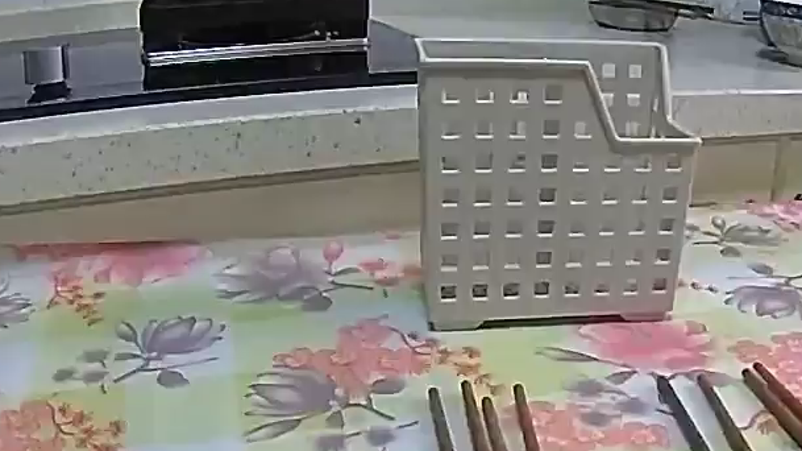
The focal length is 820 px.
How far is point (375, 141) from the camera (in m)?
0.53
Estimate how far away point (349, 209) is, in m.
0.56
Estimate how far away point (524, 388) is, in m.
0.38
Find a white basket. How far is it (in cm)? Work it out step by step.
Position in the image: (559, 165)
Edges: (423, 183), (692, 183)
Apparent size = 692 − 423 = 269 px
Physical size ≈ 14.3 cm
Distance from the camera = focal length × physical size ÷ apparent size = 820 × 14.3 ÷ 269 = 43.6 cm
